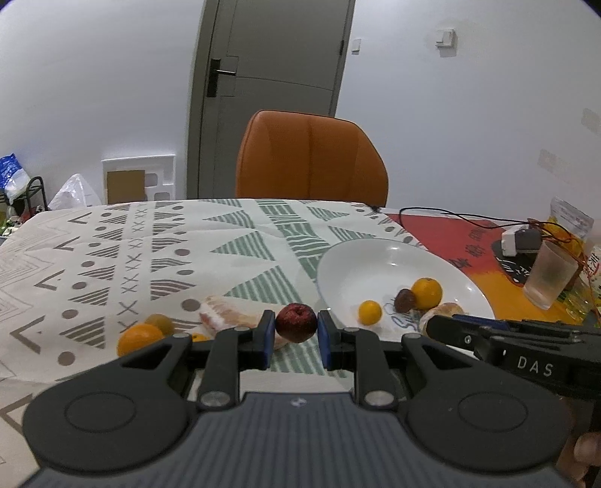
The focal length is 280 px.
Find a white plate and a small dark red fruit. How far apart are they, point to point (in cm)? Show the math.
White plate: at (360, 270), depth: about 32.3 cm
Small dark red fruit: at (295, 321), depth: about 13.4 cm
Difference across the image: about 7.5 cm
Depth difference = 32.3 - 13.4 = 18.9 cm
Straight-line distance = sqrt(difference across the image^2 + depth difference^2) = sqrt(7.5^2 + 18.9^2) = 20.3 cm
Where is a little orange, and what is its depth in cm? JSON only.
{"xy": [426, 290], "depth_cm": 27.9}
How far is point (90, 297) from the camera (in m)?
0.22
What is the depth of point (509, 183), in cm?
66.8
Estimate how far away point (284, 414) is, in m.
0.05
